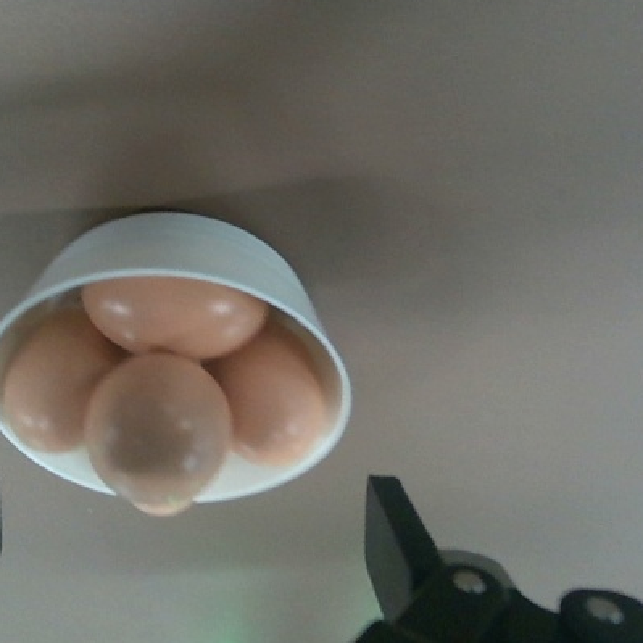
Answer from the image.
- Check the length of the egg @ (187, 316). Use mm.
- ~55 millimetres
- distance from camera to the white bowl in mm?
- ~183 millimetres
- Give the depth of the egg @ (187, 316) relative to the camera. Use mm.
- ~183 millimetres
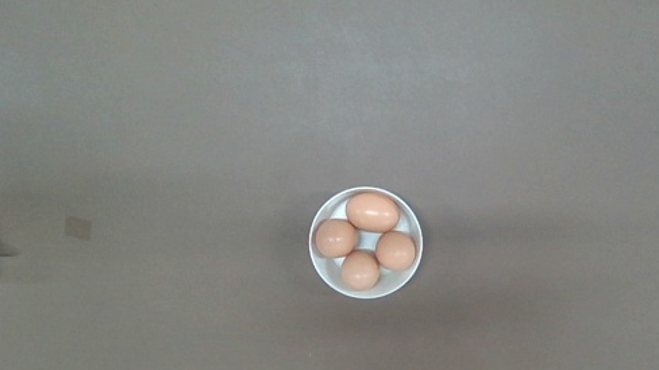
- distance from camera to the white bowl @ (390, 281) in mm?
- ~563 millimetres
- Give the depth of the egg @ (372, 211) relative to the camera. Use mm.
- ~544 millimetres
